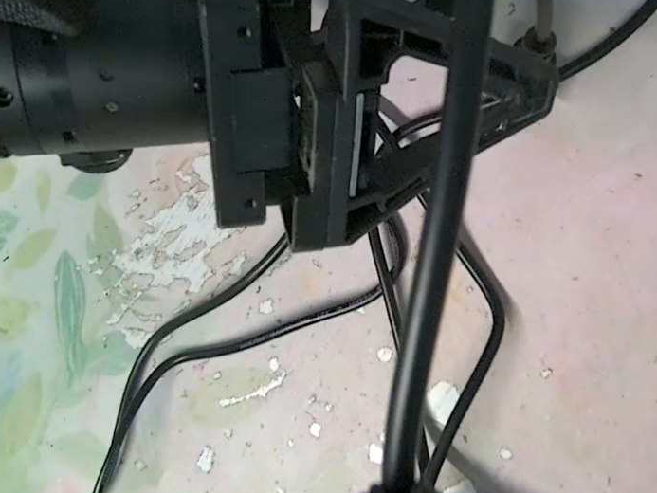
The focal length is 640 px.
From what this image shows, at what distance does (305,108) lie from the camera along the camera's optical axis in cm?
15.5

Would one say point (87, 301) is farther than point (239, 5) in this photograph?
Yes

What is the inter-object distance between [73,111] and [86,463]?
10.16 inches

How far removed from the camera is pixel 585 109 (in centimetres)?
24.7

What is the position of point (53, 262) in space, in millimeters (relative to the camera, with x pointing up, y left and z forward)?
(-6, 152, 375)

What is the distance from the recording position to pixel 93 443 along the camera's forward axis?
1.198ft

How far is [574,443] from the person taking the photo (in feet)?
0.838

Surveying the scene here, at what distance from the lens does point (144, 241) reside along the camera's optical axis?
0.346m

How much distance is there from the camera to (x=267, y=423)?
317mm

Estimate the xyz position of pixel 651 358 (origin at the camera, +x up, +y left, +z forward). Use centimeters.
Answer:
(-3.9, -12.3, 24.1)

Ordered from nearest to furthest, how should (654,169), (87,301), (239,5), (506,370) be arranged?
1. (239,5)
2. (654,169)
3. (506,370)
4. (87,301)

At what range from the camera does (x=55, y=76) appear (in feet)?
0.501

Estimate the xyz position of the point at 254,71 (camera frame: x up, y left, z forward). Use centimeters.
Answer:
(3.9, 1.7, 15.1)

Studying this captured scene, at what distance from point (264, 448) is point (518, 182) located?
6.52 inches

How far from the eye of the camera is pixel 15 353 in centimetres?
39.0

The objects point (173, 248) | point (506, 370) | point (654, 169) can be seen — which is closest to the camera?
point (654, 169)

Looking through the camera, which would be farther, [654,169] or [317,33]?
[654,169]

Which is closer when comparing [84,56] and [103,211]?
[84,56]

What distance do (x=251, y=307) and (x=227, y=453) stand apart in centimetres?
6.6

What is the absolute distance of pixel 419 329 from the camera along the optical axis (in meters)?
0.090

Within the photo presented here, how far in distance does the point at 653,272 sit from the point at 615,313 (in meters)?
0.021

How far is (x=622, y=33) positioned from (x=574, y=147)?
46mm

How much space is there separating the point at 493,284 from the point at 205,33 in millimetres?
166
